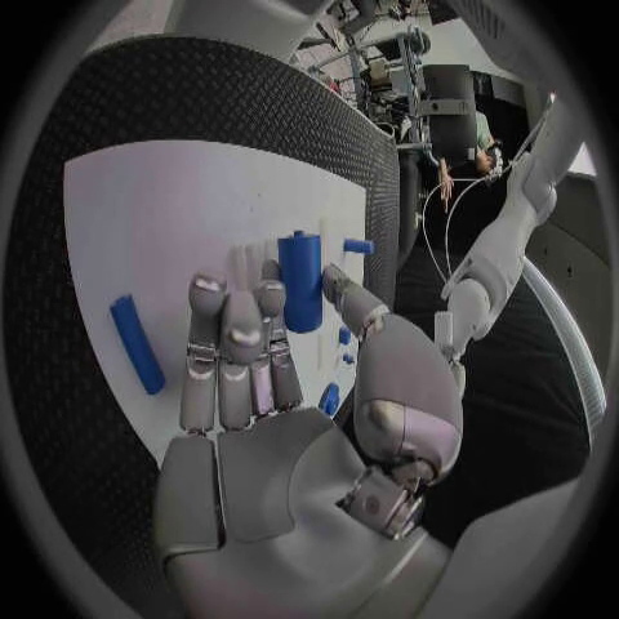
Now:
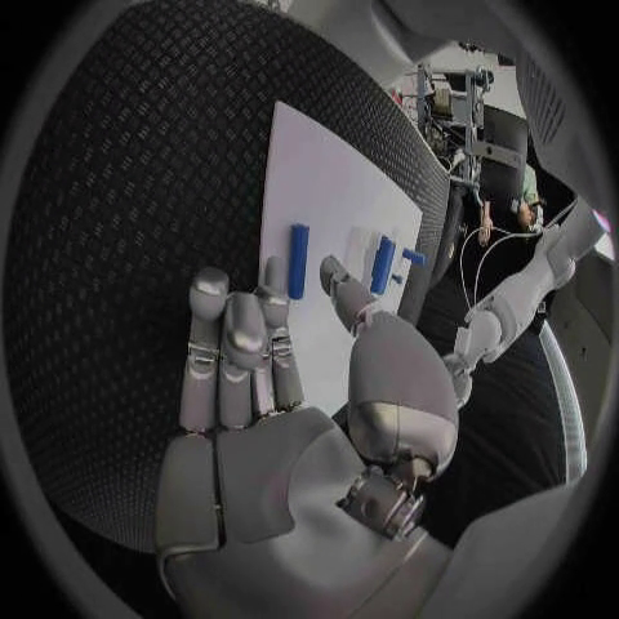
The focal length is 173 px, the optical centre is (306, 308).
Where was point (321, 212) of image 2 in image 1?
[167, 258]
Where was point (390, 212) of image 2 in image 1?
[306, 203]
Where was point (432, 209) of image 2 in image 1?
[380, 182]
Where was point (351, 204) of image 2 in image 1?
[222, 221]
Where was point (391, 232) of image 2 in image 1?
[317, 229]
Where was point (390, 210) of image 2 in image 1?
[306, 201]
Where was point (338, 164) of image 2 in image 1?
[180, 177]
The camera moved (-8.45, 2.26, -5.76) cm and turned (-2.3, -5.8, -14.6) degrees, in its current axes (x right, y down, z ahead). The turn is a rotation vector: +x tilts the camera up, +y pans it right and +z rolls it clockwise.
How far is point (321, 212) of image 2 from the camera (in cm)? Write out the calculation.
In image 1: (167, 258)
Lens distortion: too large to triangulate
Estimated depth ≈ 15.2 cm
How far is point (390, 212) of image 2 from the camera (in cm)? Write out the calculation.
In image 1: (306, 203)
Lens distortion: too large to triangulate
Estimated depth ≈ 22.8 cm
